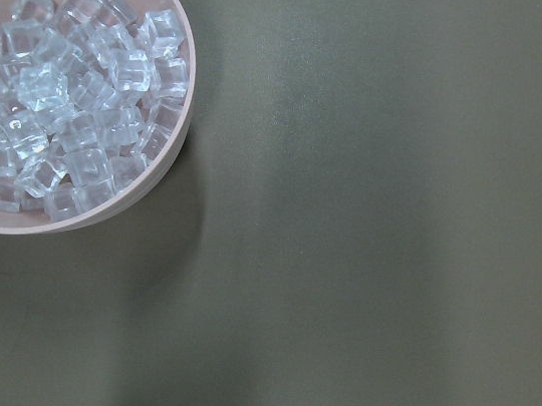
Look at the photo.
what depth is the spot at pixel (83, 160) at 30.1 cm
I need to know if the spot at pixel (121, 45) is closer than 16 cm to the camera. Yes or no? no
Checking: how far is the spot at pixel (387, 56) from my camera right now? 38.7 cm
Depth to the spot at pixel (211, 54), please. 38.9 cm
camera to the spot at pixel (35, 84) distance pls 30.2 cm
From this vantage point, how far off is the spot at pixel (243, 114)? 37.7 cm
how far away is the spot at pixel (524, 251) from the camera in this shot 35.0 cm
